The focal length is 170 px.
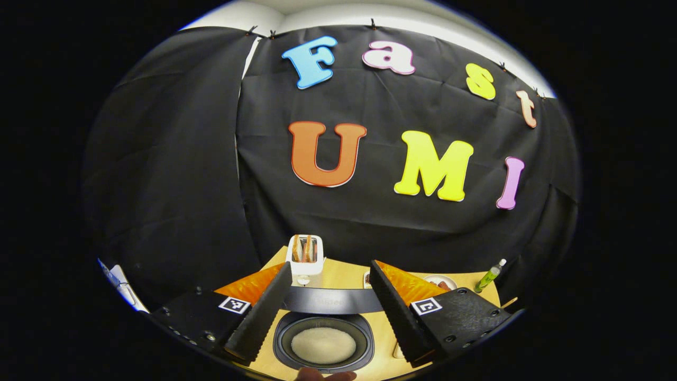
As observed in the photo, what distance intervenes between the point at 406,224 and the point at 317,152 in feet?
1.693

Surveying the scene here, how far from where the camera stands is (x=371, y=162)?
2.135 ft

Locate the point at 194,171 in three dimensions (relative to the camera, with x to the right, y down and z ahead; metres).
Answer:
(-0.581, -0.094, 0.502)

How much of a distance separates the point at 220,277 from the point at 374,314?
0.805 meters

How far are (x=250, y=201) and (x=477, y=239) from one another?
117.6 centimetres

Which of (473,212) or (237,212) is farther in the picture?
(237,212)

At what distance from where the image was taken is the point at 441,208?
0.638 m

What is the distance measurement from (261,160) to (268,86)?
0.420m

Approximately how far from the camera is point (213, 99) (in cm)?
47.0

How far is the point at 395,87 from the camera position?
1.751ft

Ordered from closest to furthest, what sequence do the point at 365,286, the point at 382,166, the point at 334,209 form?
the point at 365,286 → the point at 382,166 → the point at 334,209

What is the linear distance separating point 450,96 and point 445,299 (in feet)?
2.615

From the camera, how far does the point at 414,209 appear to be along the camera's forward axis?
2.189 feet

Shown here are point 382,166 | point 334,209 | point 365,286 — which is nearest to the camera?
point 365,286

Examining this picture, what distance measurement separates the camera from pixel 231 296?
70 mm

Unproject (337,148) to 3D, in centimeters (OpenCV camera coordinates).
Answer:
(0.4, -20.0, 66.1)

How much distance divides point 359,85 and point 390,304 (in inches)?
29.65

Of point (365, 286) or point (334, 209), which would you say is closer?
point (365, 286)

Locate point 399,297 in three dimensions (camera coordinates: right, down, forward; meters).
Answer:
(0.039, 0.074, 0.080)

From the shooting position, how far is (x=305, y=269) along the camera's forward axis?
423 mm

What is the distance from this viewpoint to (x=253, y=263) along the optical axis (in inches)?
34.66

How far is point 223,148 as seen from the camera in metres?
0.612

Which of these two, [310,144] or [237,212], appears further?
[237,212]
